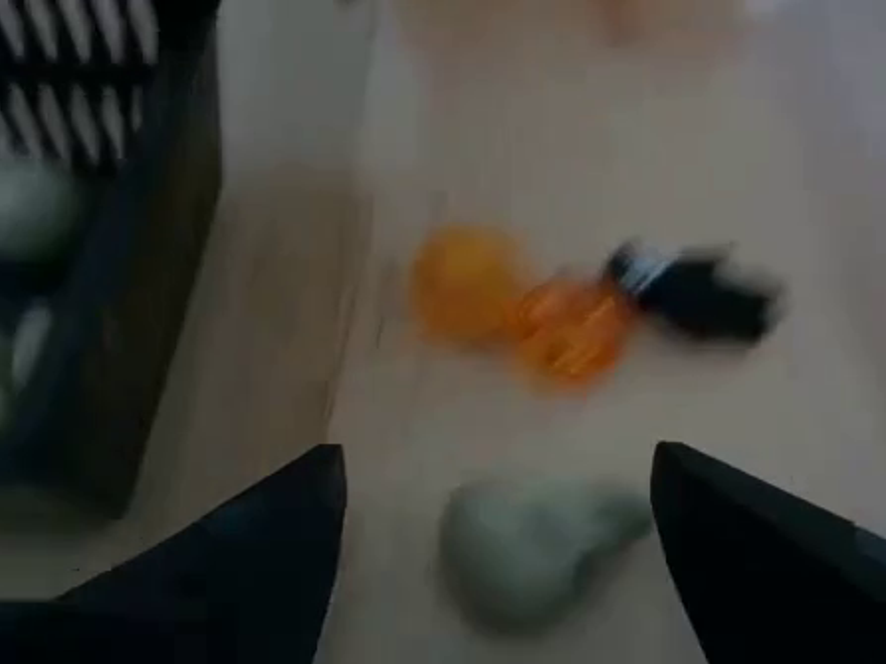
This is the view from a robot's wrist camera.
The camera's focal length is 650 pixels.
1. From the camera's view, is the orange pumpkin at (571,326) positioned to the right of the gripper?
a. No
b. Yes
b. Yes
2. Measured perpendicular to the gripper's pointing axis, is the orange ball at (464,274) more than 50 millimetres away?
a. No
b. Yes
a. No
